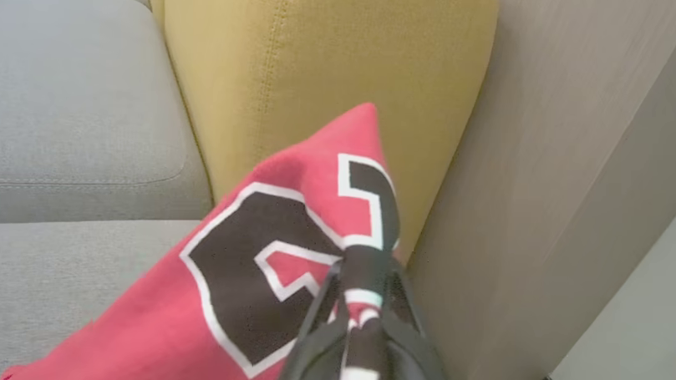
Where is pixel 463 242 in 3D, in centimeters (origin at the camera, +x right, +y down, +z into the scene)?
(17.0, 7.1, 54.6)

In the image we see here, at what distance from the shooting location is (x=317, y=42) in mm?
426

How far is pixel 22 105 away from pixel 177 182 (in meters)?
0.22

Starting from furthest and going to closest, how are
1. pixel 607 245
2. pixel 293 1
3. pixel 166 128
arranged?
pixel 166 128, pixel 607 245, pixel 293 1

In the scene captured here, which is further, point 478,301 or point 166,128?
point 166,128

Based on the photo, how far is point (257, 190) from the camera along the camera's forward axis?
11.5 centimetres

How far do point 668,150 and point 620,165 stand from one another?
6.8 centimetres

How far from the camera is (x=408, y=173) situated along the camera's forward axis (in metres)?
0.54

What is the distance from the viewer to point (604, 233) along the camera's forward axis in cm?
44.7

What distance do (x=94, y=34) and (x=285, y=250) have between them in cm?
97.8

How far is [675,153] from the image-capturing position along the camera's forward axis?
1.355 ft

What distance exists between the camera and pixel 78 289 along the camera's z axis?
0.966 feet

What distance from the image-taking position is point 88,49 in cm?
79.9

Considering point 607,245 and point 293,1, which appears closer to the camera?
point 293,1

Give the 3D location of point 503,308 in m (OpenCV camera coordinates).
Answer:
(0.204, 0.145, 0.482)

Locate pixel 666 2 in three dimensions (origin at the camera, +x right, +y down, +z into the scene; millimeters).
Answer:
(274, -158, 339)

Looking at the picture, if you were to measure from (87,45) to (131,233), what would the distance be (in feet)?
2.00

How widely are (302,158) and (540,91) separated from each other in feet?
1.36

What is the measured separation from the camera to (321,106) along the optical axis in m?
0.46

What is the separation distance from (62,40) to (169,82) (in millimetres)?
213

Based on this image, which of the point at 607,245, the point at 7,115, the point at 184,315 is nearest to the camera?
the point at 184,315

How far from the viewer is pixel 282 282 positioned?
0.10m
